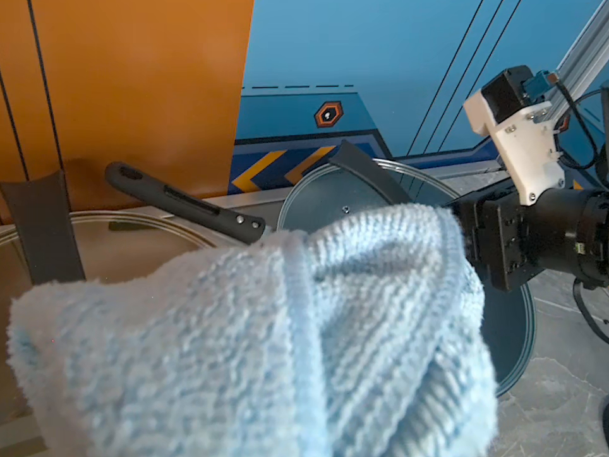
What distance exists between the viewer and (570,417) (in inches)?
20.66

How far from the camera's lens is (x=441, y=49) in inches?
23.00

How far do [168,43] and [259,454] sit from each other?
1.461 ft

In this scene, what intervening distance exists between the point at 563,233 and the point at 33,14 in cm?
46.0

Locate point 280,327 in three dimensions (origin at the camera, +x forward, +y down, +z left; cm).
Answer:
(7.0, 1.5, 0.4)

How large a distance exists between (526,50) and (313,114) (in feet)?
1.223

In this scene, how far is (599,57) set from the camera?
2.224 ft

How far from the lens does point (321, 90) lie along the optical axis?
1.820ft

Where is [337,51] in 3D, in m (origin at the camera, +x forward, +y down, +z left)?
(0.519, -0.211, -0.042)

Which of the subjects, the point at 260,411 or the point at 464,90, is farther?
the point at 464,90

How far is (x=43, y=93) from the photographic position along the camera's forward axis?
42.2 centimetres

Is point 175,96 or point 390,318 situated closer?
point 390,318

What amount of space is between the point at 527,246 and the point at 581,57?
570 millimetres

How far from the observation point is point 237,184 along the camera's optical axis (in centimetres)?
62.5

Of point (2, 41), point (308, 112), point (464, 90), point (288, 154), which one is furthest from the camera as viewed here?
point (464, 90)

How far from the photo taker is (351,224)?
90 millimetres

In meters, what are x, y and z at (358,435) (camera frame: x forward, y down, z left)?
(0.067, 0.029, -0.008)

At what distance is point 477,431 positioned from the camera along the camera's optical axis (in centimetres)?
7.0

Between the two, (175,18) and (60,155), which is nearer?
(175,18)

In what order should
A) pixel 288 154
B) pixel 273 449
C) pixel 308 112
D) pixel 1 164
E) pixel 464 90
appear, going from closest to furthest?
1. pixel 273 449
2. pixel 1 164
3. pixel 308 112
4. pixel 288 154
5. pixel 464 90

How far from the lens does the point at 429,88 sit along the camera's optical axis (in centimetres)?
63.6

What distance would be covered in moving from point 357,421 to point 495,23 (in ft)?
2.171

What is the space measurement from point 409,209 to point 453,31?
1.867 feet
